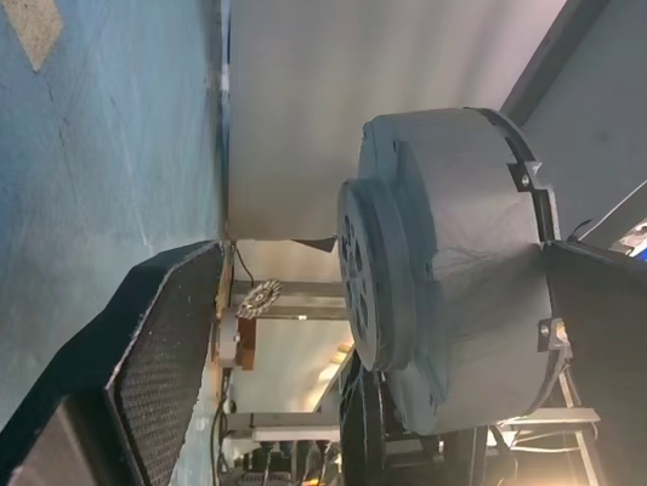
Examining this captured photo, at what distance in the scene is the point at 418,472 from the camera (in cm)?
18.3

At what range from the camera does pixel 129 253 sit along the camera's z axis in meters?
0.22

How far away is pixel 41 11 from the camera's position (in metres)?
0.12

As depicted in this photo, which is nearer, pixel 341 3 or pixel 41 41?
pixel 41 41

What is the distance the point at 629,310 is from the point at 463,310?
3.3 centimetres

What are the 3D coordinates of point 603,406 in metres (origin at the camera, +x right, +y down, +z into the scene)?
(0.049, 0.028, 0.082)

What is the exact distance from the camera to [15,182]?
11.0cm

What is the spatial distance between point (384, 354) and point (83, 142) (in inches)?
4.53

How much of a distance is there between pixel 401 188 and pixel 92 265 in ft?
0.38

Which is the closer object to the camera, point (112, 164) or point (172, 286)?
point (172, 286)

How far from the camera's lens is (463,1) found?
2.035 ft

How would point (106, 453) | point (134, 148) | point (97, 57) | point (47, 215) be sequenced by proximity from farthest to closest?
point (134, 148) > point (97, 57) > point (47, 215) > point (106, 453)

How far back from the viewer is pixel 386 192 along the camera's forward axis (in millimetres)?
117

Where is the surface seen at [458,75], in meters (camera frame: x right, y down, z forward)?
(0.203, -0.252, 0.707)

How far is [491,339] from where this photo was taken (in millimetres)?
103

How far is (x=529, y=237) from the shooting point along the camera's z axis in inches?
3.98

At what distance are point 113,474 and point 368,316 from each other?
7.3 centimetres

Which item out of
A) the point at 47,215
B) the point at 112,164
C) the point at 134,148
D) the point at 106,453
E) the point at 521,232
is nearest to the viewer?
the point at 106,453

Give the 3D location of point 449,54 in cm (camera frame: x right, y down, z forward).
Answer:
(18.3, -27.5, 68.0)

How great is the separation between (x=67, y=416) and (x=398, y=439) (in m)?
0.16

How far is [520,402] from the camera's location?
0.368ft

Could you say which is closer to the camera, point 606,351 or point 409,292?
point 606,351

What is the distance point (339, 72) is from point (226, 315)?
1.369 feet
